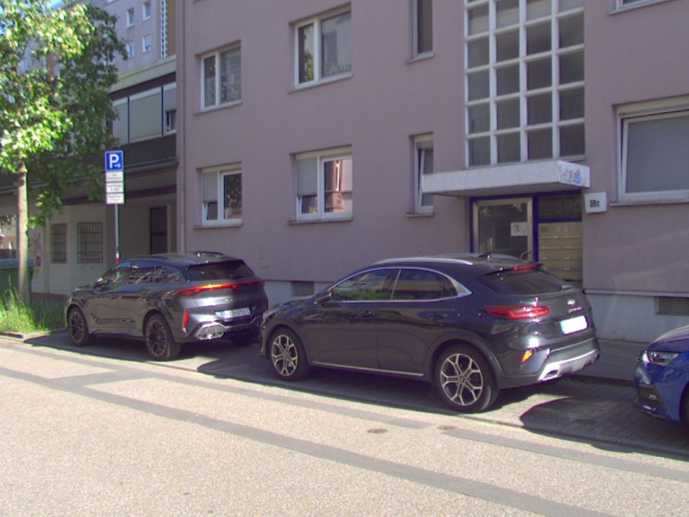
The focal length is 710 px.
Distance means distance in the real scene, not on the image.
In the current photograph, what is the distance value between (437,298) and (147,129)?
17.3 metres

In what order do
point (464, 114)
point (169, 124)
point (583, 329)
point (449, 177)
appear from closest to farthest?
point (583, 329), point (449, 177), point (464, 114), point (169, 124)

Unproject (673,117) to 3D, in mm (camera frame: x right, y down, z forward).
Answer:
(4707, -1964, 10233)

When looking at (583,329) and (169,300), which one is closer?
(583,329)

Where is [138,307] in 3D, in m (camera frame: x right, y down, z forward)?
(-3.28, 0.75, 11.10)

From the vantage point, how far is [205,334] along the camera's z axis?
10.3 meters

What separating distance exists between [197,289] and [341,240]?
4.20 m

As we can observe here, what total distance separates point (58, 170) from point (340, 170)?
6772 mm

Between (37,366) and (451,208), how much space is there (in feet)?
23.3

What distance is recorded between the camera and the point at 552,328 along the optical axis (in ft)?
22.5

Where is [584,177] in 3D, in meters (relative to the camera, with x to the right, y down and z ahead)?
(3.52, -1.16, 10.47)

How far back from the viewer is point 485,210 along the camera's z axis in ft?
41.6

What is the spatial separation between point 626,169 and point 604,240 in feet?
3.60

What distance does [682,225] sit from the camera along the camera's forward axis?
9.80 m

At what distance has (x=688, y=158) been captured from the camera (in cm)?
1009

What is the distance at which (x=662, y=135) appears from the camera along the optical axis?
33.8 ft

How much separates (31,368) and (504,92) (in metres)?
9.33

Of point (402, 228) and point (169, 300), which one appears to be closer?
point (169, 300)

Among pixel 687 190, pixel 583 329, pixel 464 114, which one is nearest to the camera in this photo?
pixel 583 329

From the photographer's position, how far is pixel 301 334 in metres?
8.50

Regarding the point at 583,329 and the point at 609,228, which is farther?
the point at 609,228

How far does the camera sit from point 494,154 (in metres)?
12.8

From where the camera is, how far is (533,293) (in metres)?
6.90
